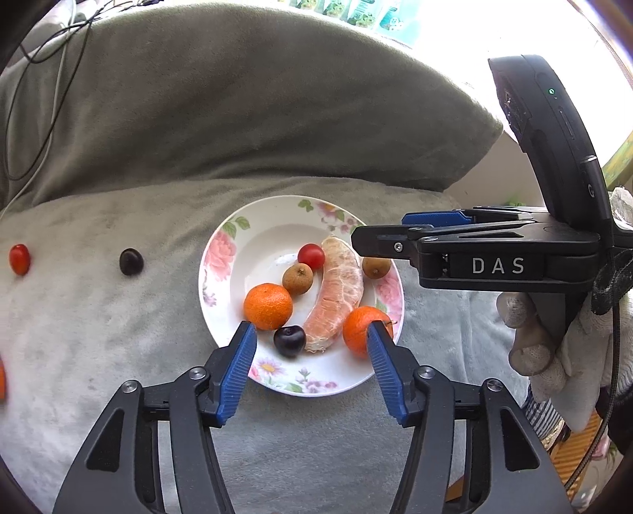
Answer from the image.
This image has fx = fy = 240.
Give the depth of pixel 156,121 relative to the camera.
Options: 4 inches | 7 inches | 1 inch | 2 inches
7 inches
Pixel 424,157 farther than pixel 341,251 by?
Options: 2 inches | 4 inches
4 inches
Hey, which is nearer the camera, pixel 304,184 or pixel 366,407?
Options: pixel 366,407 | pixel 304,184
pixel 366,407
